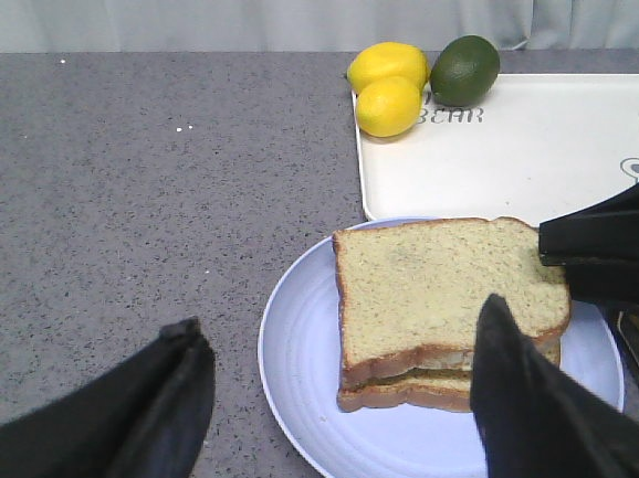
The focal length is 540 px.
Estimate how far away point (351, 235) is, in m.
0.364
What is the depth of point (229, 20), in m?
0.666
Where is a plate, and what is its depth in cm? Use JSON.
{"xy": [411, 460], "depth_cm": 31.4}
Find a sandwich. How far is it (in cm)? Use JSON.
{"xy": [416, 280], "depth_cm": 33.6}
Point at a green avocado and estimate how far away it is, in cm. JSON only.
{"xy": [465, 71], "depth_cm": 56.1}
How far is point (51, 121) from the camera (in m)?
0.564
